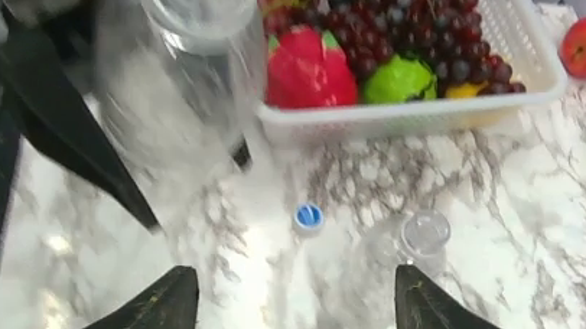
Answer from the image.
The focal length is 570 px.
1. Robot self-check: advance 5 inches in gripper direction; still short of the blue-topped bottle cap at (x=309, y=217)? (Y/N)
Y.
